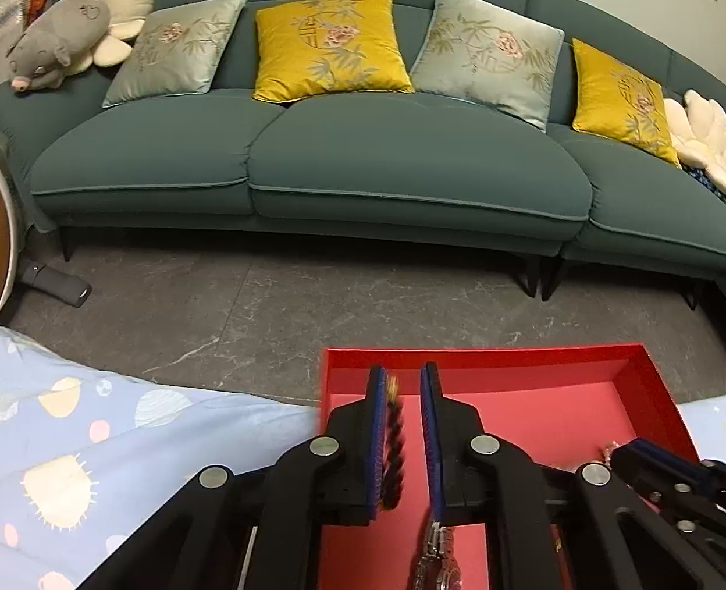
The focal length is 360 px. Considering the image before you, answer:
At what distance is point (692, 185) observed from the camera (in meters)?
0.69

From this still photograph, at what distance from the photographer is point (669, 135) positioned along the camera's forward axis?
30.80 inches

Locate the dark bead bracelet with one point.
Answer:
(392, 449)

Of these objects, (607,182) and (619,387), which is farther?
(607,182)

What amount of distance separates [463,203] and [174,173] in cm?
56.9

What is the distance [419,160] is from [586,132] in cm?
63.3

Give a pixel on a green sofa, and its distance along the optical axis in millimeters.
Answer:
[401, 159], 619 millimeters

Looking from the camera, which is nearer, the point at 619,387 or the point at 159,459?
the point at 159,459

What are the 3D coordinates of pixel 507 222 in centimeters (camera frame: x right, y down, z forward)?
(28.0, -14.2, 65.5)

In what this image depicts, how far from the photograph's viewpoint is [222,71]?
0.89m

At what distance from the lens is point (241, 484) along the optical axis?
0.240 ft

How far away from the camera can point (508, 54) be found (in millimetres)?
777

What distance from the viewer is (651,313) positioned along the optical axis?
0.87 m

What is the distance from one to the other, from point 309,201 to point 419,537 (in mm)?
585

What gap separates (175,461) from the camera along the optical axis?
18.7 cm

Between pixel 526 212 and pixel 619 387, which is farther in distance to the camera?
pixel 526 212

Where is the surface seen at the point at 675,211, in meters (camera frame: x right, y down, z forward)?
(0.756, -0.204, 0.616)

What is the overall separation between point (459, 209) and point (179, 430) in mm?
583

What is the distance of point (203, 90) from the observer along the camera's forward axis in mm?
813
